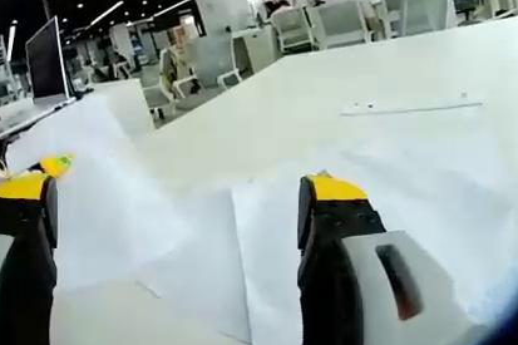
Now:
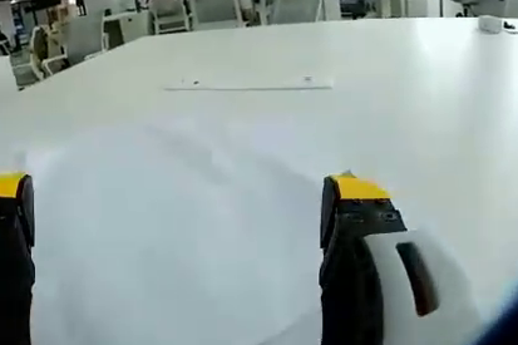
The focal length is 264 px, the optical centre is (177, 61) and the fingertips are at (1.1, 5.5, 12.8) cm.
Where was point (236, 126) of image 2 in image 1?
[420, 149]
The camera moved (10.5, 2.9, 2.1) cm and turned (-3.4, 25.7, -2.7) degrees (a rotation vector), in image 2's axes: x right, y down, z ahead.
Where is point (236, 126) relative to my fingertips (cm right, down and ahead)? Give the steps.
In image 1: (420, 149)
Lens distortion: too large to triangulate
Depth by eye ≈ 30.8 cm
Right of the camera ≈ 7.2 cm
Down from the camera ≈ 7.8 cm
From the fingertips = (right, down, depth) - fingertips = (7.2, 7.8, 30.8) - (1.1, 5.5, 12.8) = (6.1, 2.3, 18.0) cm
Would the fingertips close on that exact spot? no
